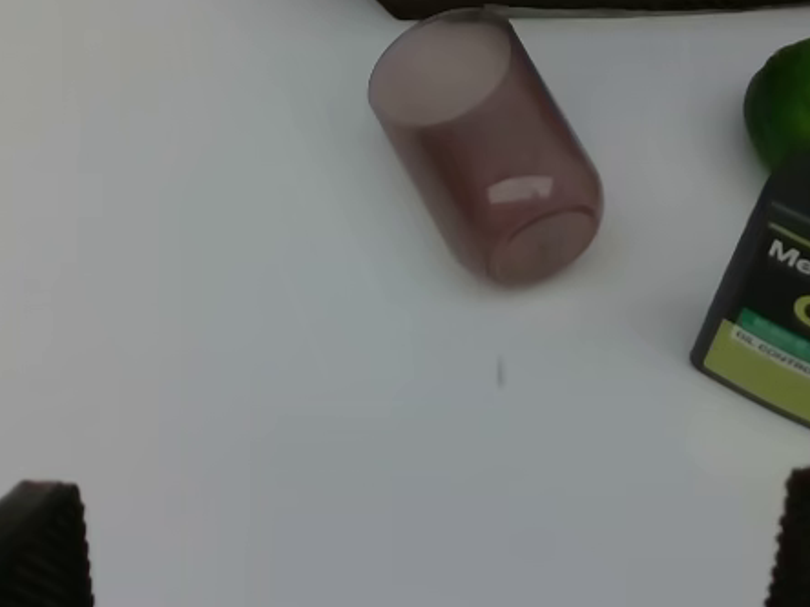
end effector to the green fruit at (807, 101) axial = 326 millimeters
the mauve cup at (484, 141) distance along gripper axis = 289 millimeters
sideways alignment to the green fruit at (807, 101) = right 160 millimeters
